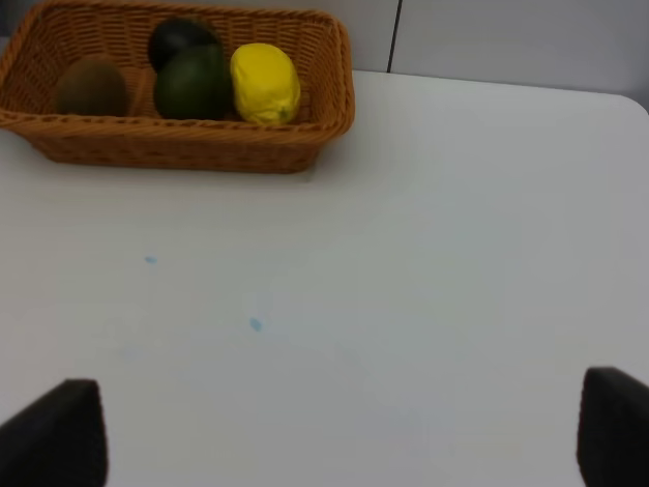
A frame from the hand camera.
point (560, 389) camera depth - 17.1in
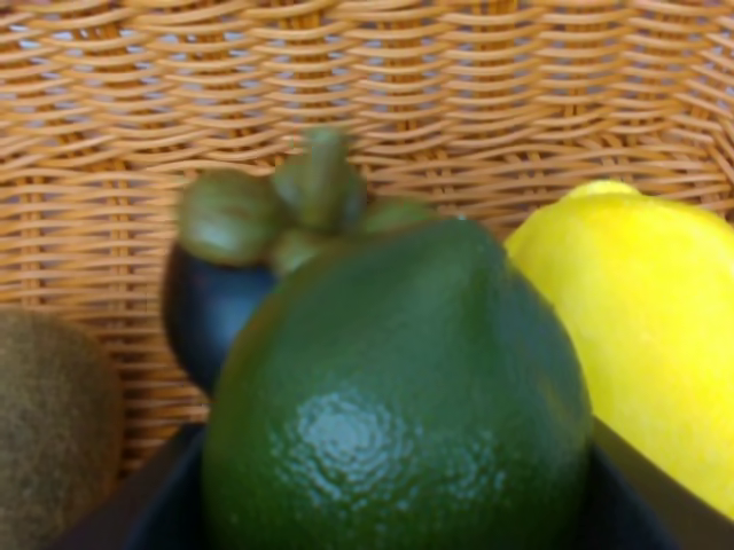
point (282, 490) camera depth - 3.4in
